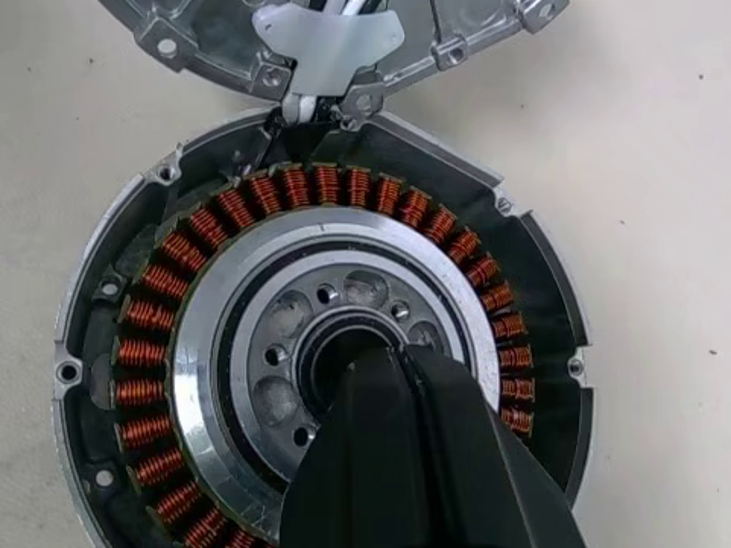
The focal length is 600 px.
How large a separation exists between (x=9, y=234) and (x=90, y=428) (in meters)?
0.042

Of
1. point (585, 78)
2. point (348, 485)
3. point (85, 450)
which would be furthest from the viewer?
point (585, 78)

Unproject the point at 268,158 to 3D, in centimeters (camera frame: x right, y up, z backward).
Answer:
(-1.7, 2.0, -10.6)

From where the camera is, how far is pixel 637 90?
0.174 metres

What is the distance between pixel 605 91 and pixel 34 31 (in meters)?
0.140

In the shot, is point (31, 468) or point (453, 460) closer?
point (453, 460)

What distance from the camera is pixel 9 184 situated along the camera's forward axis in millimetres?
106

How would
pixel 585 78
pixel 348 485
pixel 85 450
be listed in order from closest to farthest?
pixel 348 485 → pixel 85 450 → pixel 585 78

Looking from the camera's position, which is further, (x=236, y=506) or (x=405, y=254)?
(x=405, y=254)

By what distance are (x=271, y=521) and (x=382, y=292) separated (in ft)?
0.136

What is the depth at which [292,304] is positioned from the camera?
9.8 centimetres

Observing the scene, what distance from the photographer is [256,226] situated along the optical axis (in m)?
0.101

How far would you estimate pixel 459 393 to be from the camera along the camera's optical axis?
0.072 metres

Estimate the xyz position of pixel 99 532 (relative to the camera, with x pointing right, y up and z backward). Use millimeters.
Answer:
(-35, -34, -76)

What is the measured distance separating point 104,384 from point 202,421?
1.6cm

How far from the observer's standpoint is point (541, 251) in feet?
0.382

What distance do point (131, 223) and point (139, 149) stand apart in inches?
1.11

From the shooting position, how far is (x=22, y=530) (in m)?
0.095

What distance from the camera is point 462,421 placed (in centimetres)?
6.8

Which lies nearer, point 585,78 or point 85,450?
point 85,450

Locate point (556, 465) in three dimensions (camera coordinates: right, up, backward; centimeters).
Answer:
(3.4, -3.4, -10.9)

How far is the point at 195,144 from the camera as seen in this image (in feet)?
0.306

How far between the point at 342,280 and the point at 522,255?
0.037 metres
